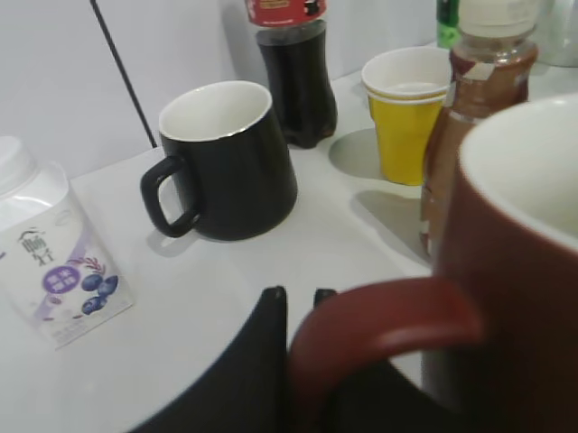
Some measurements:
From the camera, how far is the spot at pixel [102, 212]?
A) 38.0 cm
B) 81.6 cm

A)

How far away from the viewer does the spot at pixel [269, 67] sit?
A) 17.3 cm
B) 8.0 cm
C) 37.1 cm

C)

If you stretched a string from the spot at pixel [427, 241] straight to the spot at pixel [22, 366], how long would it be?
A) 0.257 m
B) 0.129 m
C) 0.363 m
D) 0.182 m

A)

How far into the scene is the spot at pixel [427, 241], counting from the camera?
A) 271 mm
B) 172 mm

A)

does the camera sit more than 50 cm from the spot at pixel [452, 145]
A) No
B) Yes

A)

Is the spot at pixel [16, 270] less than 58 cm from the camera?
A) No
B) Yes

B)

